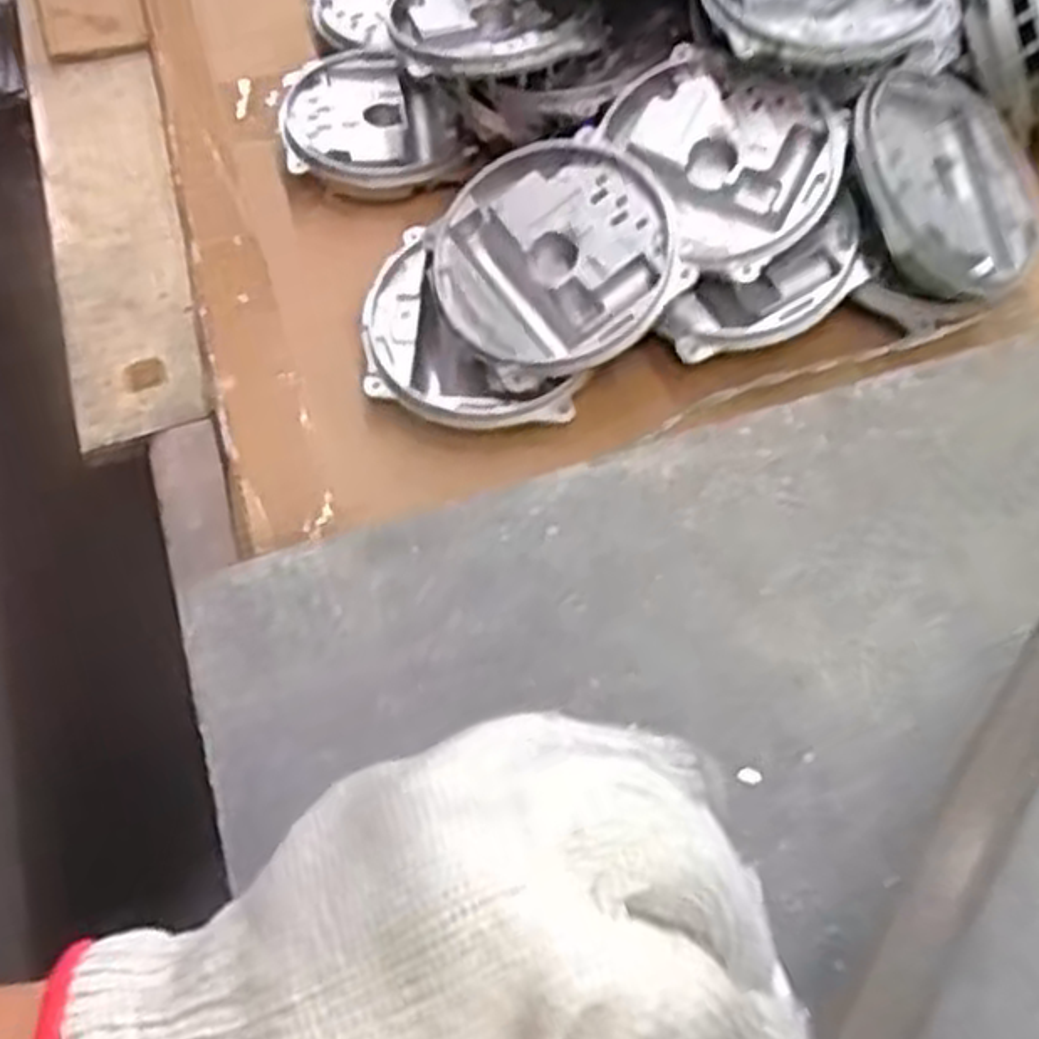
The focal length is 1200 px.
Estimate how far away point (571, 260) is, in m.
0.524
